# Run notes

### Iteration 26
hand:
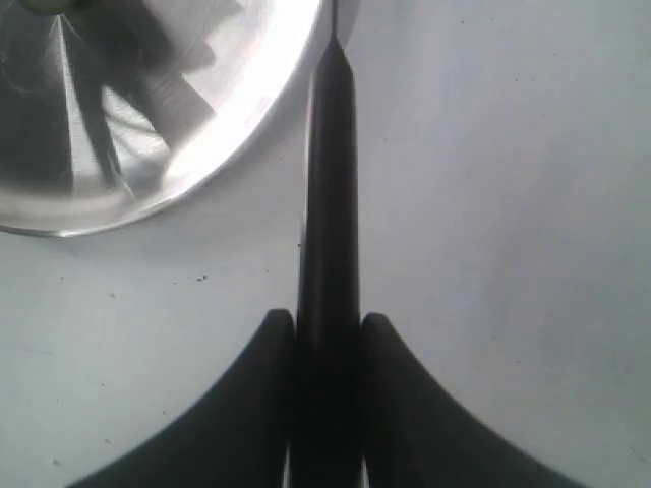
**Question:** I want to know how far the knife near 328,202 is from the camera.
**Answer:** ~11.5 centimeters

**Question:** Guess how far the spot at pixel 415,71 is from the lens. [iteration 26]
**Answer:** ~21.0 centimeters


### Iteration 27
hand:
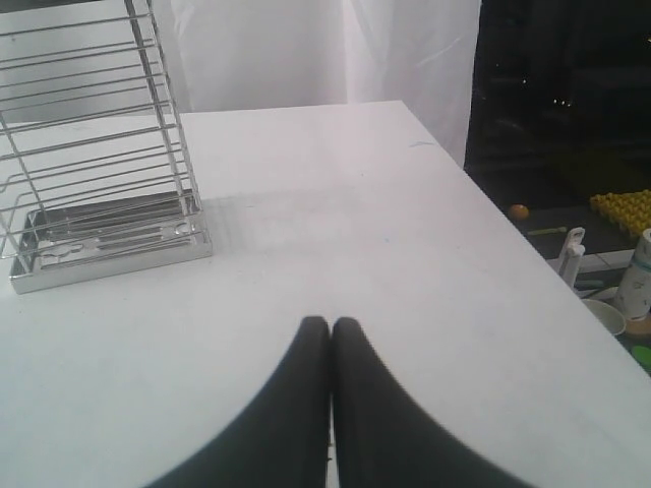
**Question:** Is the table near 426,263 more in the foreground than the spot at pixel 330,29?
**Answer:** yes

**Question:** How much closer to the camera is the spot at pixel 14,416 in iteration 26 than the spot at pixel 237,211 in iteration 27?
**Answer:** 22.6 centimeters

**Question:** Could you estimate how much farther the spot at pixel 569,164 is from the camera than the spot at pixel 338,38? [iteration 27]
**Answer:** ~98.1 centimeters


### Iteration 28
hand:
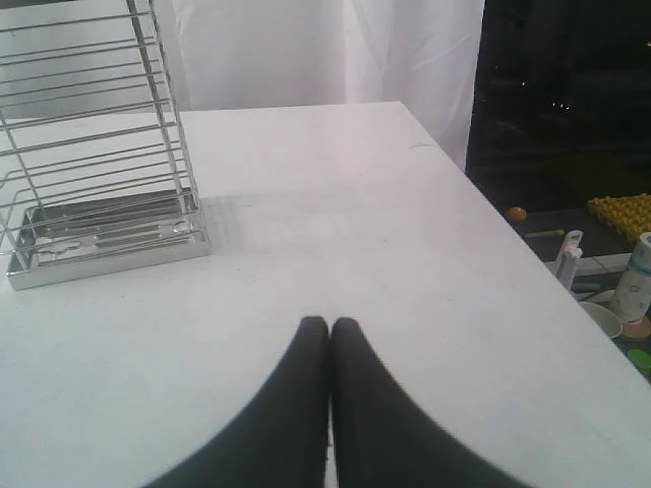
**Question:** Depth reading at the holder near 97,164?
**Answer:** ~57.5 centimeters

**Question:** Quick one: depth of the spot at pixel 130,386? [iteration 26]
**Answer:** ~25.2 centimeters

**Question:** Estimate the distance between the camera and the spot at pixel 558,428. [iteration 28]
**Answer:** ~29.5 centimeters

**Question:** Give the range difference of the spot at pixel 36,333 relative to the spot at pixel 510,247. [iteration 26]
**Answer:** ~4.9 centimeters

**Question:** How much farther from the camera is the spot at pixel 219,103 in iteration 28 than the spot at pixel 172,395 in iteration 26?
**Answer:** 51.1 centimeters

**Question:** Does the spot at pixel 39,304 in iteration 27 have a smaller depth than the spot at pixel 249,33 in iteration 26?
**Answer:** no

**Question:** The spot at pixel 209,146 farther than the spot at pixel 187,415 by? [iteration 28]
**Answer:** ~31.4 centimeters

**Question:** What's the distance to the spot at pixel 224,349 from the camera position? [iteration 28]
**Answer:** ~34.5 centimeters

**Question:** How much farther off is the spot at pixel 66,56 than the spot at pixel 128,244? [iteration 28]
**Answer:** ~24.7 centimeters

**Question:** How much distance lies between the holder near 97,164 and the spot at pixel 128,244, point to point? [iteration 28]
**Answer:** ~18.4 centimeters

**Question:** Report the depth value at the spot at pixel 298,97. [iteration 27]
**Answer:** ~77.0 centimeters

